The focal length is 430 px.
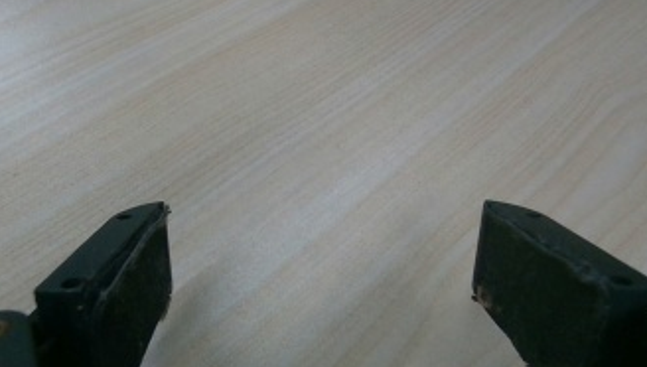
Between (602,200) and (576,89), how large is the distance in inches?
1.98

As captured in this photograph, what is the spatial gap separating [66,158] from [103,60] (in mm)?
44

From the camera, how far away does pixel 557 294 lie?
7.3cm

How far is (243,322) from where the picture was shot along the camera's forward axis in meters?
0.109

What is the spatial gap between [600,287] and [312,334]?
0.219 ft

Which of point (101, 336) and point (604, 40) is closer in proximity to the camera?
point (101, 336)

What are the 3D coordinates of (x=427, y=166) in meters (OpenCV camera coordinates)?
(0.034, -0.005, 0.144)

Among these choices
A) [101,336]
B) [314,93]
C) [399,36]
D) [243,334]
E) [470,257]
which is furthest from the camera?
[399,36]

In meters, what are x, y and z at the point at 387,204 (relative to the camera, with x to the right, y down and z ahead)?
(0.019, 0.006, 0.134)

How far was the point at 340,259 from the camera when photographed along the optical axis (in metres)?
0.122

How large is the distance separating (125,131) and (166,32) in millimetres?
49

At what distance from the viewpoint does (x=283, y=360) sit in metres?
0.105

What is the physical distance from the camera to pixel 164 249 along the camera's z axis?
89 millimetres

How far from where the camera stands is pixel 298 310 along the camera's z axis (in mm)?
112

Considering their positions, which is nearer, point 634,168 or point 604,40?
point 634,168

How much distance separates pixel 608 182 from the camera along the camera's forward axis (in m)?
0.150

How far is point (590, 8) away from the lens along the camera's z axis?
203mm

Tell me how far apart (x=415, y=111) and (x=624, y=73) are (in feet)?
0.303

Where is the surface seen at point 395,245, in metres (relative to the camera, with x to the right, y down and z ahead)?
(0.021, 0.018, 0.126)

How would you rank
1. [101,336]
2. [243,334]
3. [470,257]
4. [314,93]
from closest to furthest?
1. [101,336]
2. [243,334]
3. [470,257]
4. [314,93]

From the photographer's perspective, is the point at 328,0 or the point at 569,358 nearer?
the point at 569,358

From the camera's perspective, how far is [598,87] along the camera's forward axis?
17.5cm
